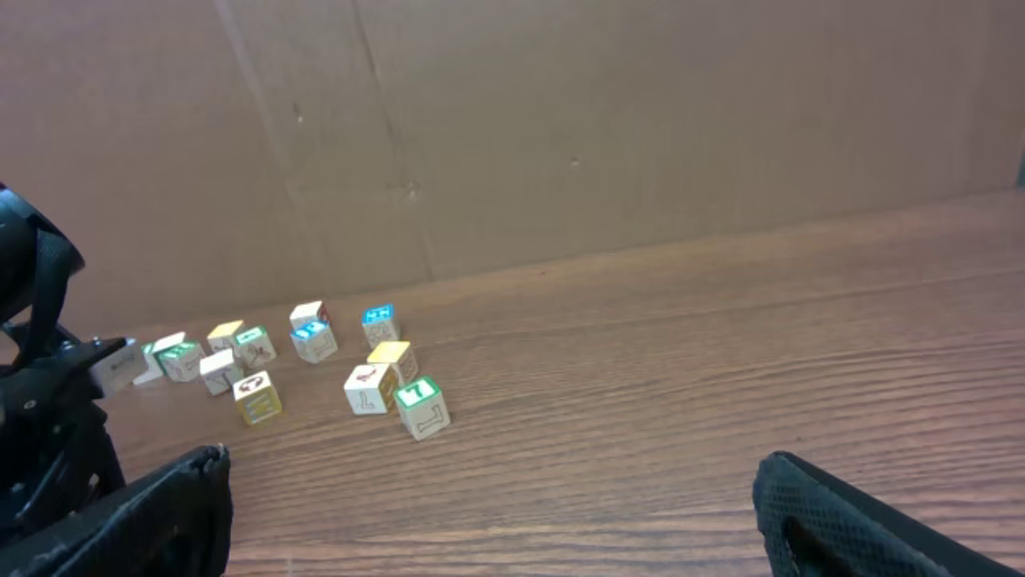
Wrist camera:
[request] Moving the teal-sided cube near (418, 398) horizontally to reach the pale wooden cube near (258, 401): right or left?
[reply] left
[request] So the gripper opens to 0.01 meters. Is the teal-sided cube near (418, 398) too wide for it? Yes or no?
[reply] yes
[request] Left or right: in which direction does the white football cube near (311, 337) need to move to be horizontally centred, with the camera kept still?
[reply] right
